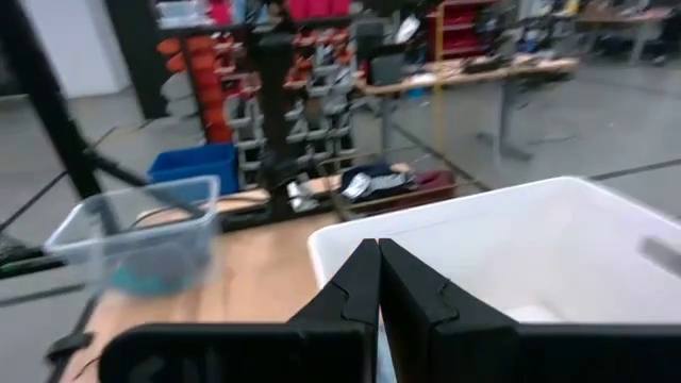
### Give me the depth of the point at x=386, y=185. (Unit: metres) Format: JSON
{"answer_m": 0.66}

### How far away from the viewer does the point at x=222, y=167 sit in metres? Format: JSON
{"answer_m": 2.31}

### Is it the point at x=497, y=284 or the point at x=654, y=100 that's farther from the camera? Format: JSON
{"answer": "point at x=654, y=100"}

